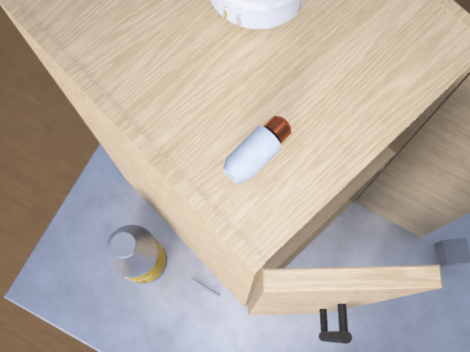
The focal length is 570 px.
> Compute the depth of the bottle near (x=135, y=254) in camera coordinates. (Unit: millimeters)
The range from the camera to the bottle near (x=135, y=254) is 703 millimeters.
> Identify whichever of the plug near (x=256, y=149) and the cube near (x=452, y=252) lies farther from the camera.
Of the plug near (x=256, y=149) and the cube near (x=452, y=252), the one sitting further away is the cube.
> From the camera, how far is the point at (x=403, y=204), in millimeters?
The depth at the point at (x=403, y=204) is 768 millimeters.
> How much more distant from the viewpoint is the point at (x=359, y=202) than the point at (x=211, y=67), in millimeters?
The point at (x=359, y=202) sits deeper in the scene than the point at (x=211, y=67), by 466 millimeters.
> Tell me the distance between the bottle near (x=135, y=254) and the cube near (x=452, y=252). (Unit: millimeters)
distance from the bottle near (x=135, y=254) to the cube near (x=452, y=252) is roughly 445 millimeters
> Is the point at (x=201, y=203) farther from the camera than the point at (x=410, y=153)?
No.
